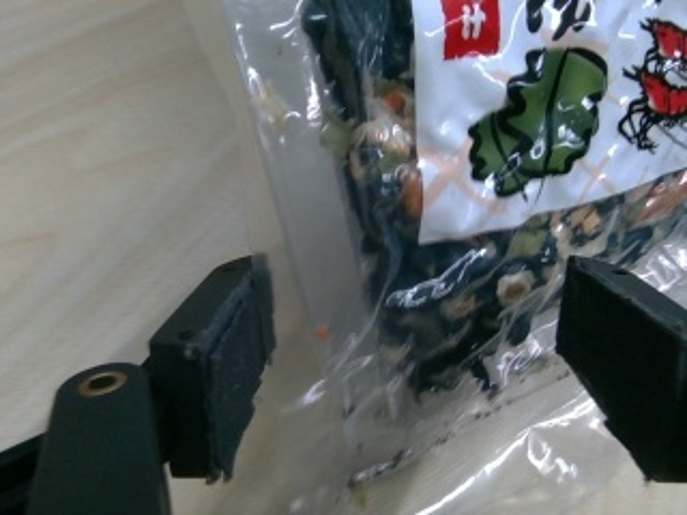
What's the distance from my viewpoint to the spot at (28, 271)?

About 119 mm.

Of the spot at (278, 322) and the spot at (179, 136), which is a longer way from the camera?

The spot at (179, 136).

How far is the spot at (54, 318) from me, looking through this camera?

About 116 mm.

